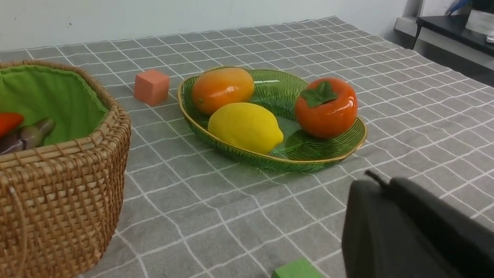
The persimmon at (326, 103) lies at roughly 61.4 cm from the camera.
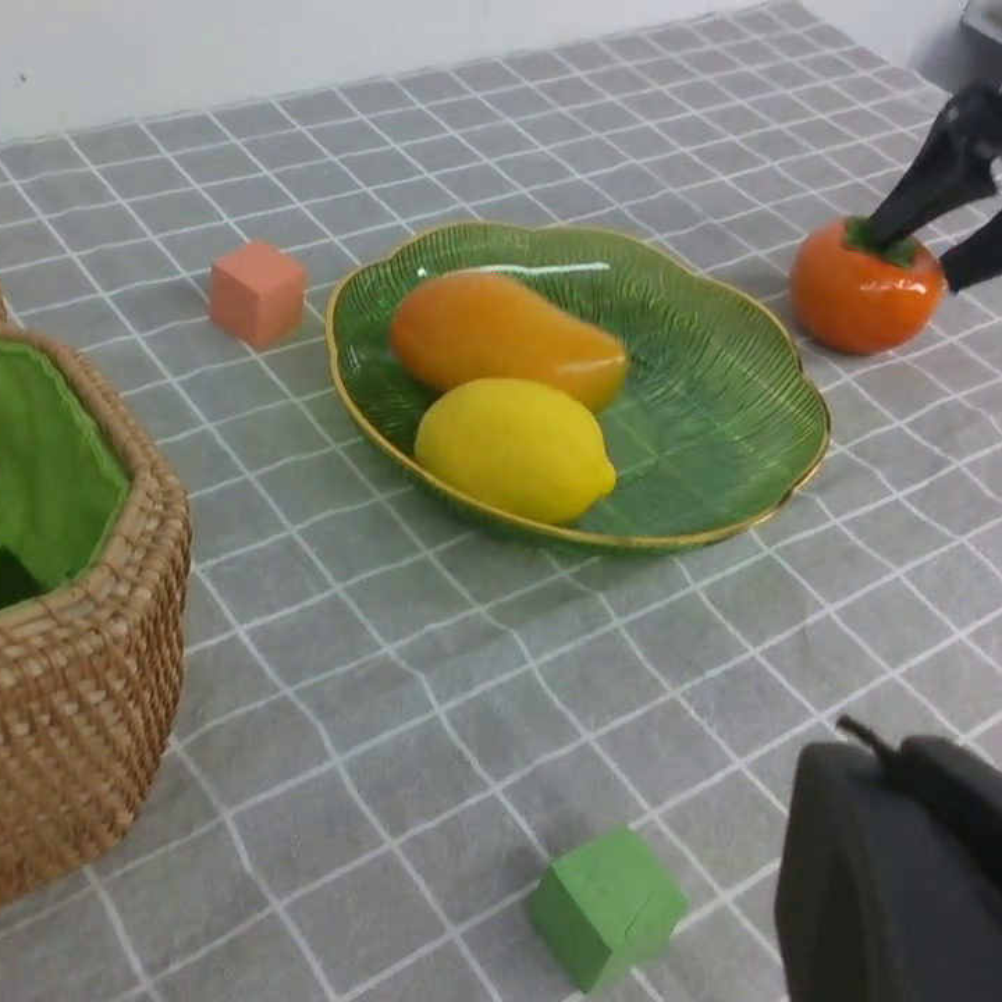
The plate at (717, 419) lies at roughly 65.4 cm from the camera.
